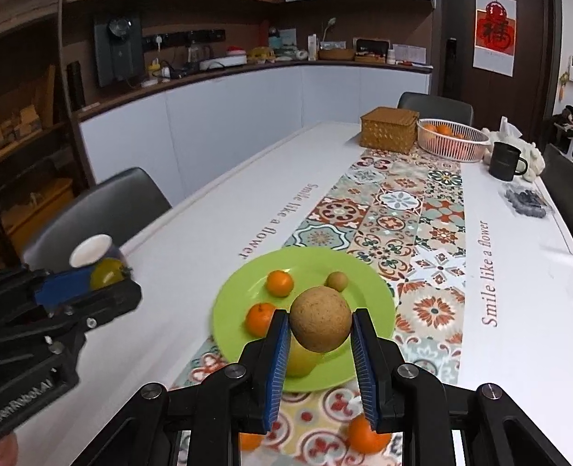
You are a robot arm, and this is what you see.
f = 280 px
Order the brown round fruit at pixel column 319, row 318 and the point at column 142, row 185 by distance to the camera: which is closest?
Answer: The brown round fruit at pixel column 319, row 318 is nearer.
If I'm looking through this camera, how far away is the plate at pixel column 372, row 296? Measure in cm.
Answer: Roughly 33.4 centimeters from the viewpoint.
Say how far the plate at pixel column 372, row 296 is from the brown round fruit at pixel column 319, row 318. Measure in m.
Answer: Looks like 0.251 meters.
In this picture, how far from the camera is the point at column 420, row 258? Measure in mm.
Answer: The depth is 402 millimeters.
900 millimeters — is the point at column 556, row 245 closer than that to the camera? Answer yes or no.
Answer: Yes.
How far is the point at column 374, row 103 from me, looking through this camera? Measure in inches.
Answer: Estimated at 66.7 inches.
